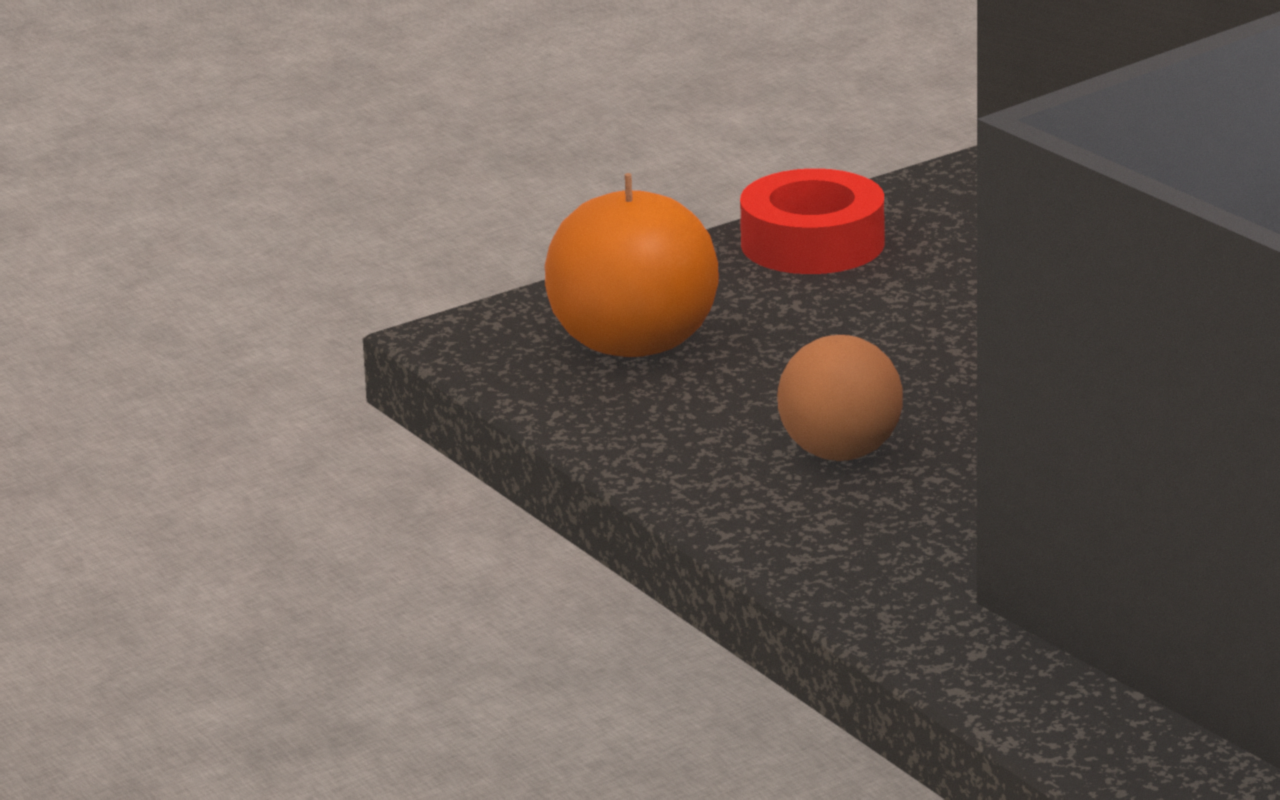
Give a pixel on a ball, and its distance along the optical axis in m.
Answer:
[840,397], 1.616 m

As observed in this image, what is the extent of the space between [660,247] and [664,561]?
0.14m

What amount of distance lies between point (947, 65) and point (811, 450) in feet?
8.43

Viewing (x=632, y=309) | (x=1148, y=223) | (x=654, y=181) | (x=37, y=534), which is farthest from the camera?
(x=654, y=181)

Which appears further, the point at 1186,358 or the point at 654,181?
the point at 654,181

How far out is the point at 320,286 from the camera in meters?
3.81

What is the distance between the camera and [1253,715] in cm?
145.4

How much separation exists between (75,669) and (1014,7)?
824 mm

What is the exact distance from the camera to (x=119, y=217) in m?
3.94

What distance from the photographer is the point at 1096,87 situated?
149.3 cm

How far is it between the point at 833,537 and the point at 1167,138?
0.18 m

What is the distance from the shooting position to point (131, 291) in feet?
12.49

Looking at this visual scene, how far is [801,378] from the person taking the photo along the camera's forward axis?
162.2 centimetres

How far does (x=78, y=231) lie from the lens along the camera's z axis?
12.844ft

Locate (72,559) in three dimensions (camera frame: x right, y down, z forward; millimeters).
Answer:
(-403, 113, 3409)

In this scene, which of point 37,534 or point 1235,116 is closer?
point 1235,116

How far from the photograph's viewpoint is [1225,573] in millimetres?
1444

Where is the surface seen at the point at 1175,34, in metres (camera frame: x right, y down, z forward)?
(0.318, -0.217, 2.850)
